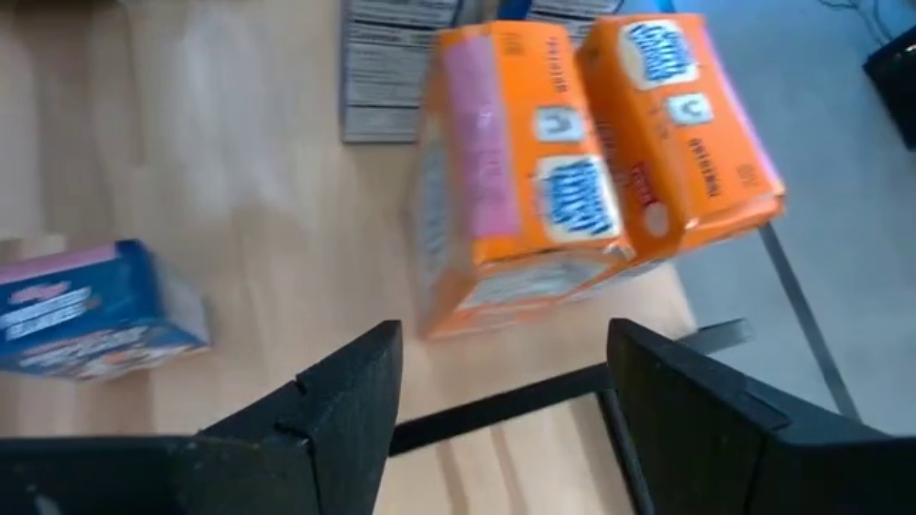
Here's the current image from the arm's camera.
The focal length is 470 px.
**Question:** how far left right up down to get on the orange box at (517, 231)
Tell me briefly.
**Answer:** I'd say 0.1 cm to the right and 2.3 cm up.

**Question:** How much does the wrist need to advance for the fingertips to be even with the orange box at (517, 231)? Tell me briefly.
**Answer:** Approx. 0.9 cm.

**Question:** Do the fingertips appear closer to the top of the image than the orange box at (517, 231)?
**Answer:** No.

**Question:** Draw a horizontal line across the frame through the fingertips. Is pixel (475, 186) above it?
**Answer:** Yes.

